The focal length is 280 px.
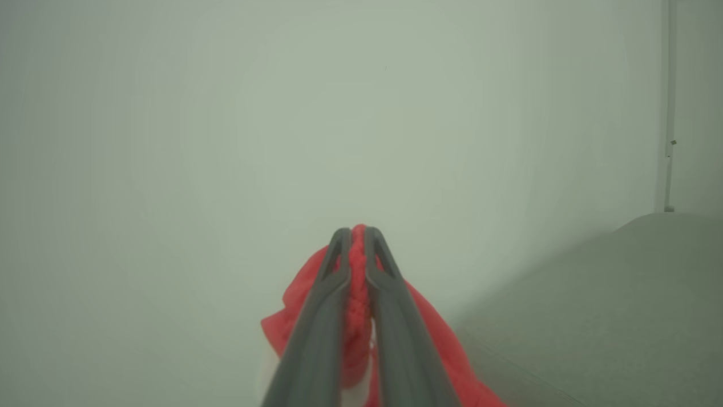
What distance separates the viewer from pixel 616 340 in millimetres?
438

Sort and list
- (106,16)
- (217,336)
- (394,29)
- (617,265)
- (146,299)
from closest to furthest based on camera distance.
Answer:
(106,16) → (146,299) → (217,336) → (394,29) → (617,265)

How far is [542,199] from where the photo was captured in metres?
0.871

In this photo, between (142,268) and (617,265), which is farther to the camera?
(617,265)

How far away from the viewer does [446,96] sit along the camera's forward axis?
0.638 metres

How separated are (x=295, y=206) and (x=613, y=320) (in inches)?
24.90

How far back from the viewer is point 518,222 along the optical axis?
2.742 feet

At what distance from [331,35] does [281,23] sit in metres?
0.090

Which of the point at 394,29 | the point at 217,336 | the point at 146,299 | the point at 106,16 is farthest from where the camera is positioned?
the point at 394,29

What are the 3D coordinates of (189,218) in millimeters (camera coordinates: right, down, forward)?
(-277, 24, 445)

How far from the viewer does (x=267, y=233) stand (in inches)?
19.93

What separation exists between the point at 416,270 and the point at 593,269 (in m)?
0.460

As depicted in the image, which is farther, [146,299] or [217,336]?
[217,336]

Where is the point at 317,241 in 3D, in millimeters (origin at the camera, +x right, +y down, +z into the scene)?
(-86, 76, 552)

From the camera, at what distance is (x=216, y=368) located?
1.609 feet

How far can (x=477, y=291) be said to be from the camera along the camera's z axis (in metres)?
0.799

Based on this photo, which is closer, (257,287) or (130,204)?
(130,204)

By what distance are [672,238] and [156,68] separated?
4.268ft

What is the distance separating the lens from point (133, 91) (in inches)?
15.34

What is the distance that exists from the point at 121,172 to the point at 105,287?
178mm

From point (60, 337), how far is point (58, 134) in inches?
11.71

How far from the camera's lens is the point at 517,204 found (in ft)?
2.686

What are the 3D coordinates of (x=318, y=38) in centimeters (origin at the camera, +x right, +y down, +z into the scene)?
(-7.6, -29.1, 49.8)
